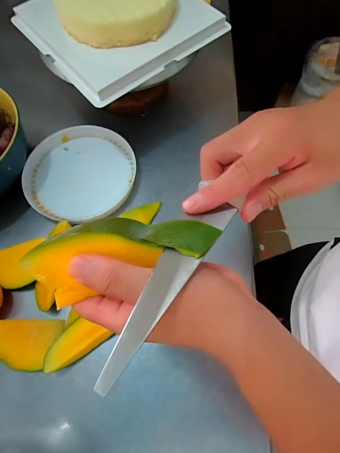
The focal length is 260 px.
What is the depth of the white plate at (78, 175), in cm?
49.3
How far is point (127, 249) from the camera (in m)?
0.147
